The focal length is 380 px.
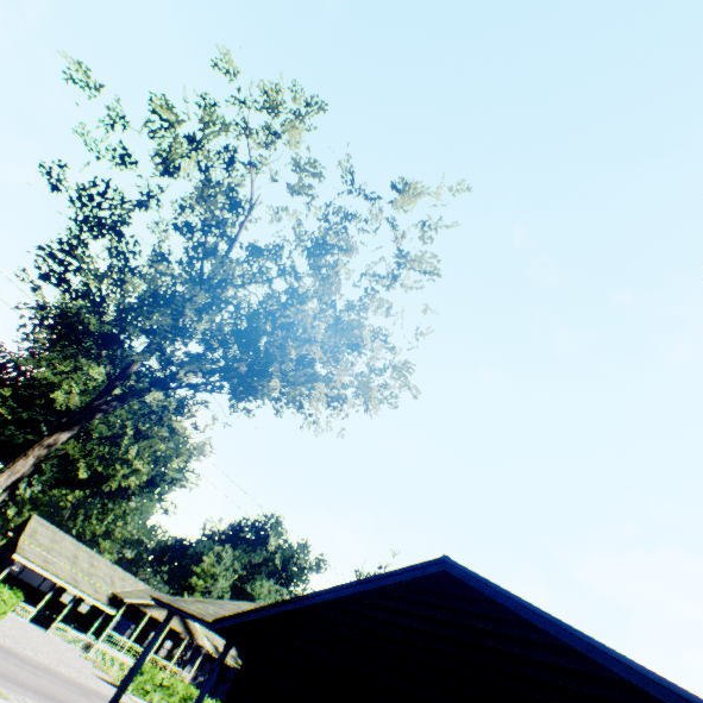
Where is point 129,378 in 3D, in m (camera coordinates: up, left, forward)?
(-0.79, 6.49, 11.25)

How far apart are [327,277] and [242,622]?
33.9ft

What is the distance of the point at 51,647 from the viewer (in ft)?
89.5

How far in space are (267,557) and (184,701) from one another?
5266 cm

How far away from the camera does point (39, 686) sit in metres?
17.3

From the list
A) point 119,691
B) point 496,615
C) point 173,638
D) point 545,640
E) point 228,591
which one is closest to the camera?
point 545,640

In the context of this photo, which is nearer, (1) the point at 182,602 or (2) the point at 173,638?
(1) the point at 182,602

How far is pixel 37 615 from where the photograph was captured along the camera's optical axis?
38.4m

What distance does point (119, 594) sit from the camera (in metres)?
37.5

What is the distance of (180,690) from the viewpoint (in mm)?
28883

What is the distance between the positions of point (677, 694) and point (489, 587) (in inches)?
96.6

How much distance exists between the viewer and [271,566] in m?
75.0

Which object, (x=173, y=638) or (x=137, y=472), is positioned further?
(x=173, y=638)

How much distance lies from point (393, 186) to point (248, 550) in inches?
3046

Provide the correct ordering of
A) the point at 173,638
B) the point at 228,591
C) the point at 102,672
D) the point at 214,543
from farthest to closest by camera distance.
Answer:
1. the point at 214,543
2. the point at 228,591
3. the point at 173,638
4. the point at 102,672

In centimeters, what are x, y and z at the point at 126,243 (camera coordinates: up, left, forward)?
(313, 647, 1121)

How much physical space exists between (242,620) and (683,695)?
845cm

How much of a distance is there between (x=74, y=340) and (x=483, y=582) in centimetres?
1204

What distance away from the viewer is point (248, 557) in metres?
74.9

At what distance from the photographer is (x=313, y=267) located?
13.9 m

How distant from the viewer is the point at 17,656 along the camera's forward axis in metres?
20.2

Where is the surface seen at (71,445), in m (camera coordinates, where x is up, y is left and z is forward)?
(-7.37, 21.95, 30.19)

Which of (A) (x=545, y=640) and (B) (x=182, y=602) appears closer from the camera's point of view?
(A) (x=545, y=640)
